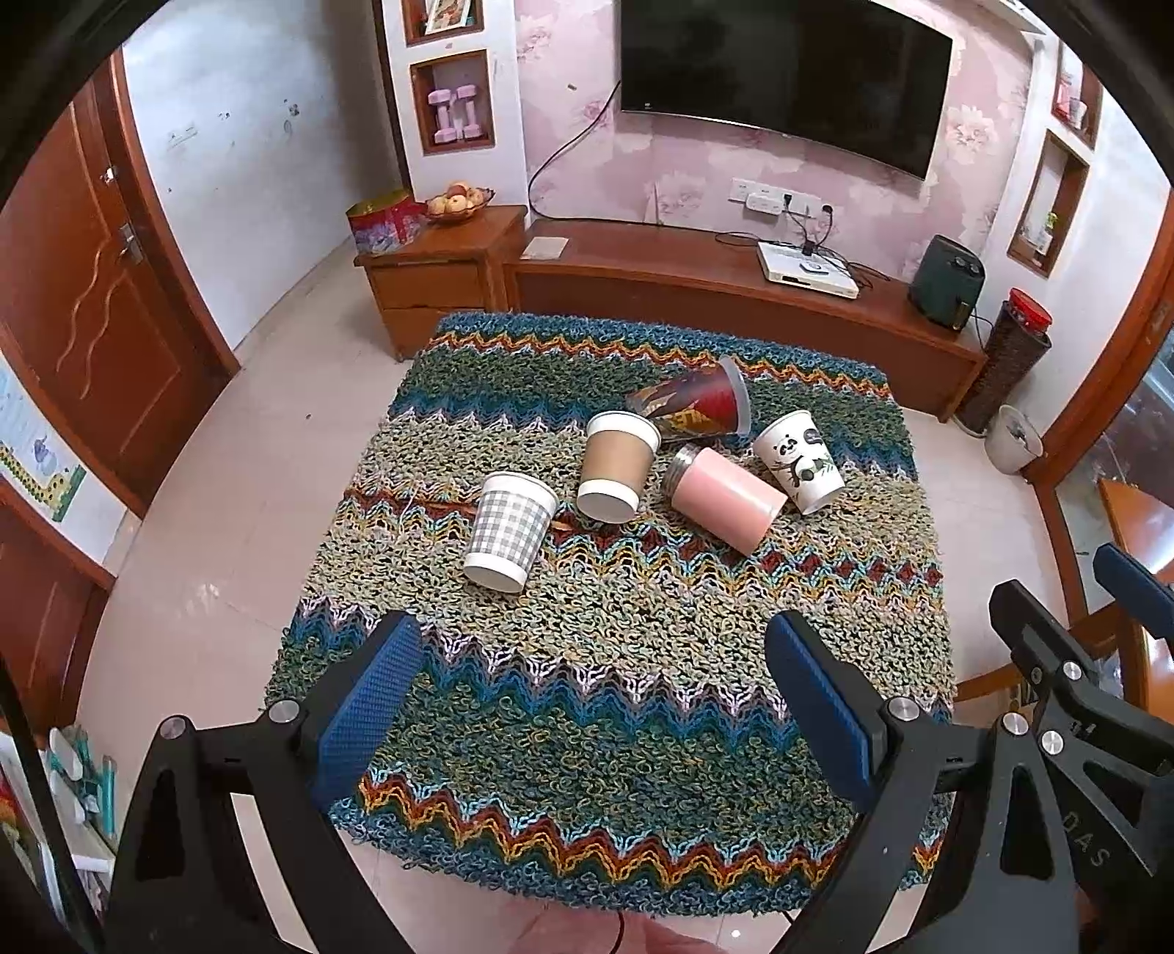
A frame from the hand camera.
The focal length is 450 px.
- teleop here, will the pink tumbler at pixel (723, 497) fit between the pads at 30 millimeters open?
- no
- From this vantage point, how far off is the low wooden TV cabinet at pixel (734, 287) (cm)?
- approx. 121.9 centimeters
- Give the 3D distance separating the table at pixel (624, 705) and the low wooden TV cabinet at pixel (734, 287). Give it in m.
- approx. 1.256 meters
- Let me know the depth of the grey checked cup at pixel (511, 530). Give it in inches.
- approx. 13.9 inches
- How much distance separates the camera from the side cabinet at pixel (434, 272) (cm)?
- approx. 122.4 centimeters
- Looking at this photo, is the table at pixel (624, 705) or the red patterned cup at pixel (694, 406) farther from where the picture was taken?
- the red patterned cup
